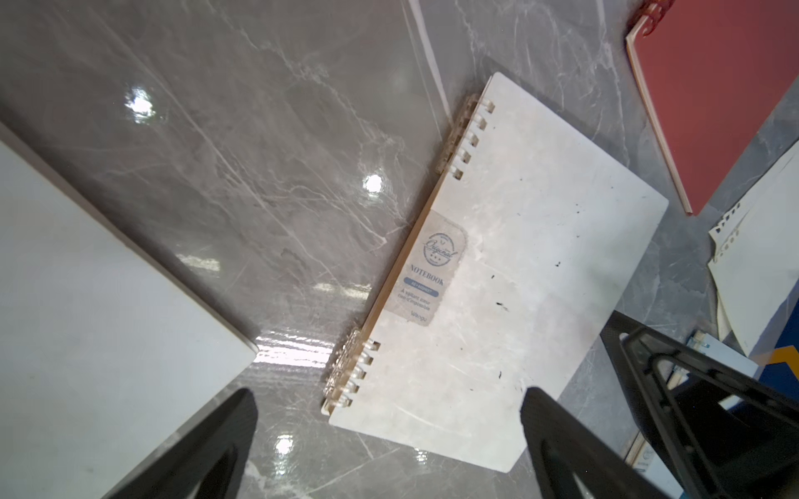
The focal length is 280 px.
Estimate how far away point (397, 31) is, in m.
0.142
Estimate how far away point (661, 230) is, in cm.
25.8
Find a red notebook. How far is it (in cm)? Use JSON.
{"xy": [714, 53], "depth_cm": 22.4}
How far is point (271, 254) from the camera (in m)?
0.146
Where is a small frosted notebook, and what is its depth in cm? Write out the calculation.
Position in the image: (525, 246)
Opposite edges: (419, 448), (578, 132)
Size in the image = √((578 - 419)² + (448 - 132)²) = 354 px
True size ≈ 22.7 cm
Depth = focal length × true size / size in the image = 280 × 22.7 / 354 = 18.0 cm
